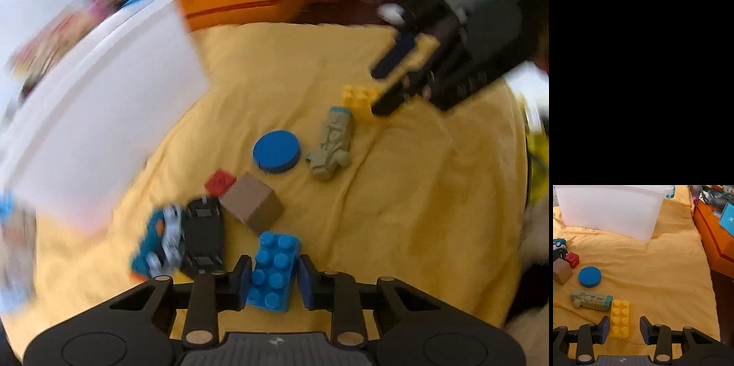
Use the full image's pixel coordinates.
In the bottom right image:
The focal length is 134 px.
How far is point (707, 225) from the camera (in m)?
0.306
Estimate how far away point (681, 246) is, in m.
0.274
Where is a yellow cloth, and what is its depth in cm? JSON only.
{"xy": [662, 278], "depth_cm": 22.2}
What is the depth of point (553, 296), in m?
0.188
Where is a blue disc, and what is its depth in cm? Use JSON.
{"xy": [590, 276], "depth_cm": 20.7}
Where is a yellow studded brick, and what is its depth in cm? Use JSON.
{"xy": [619, 317], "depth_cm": 16.8}
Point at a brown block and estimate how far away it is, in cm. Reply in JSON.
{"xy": [560, 272], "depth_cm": 18.8}
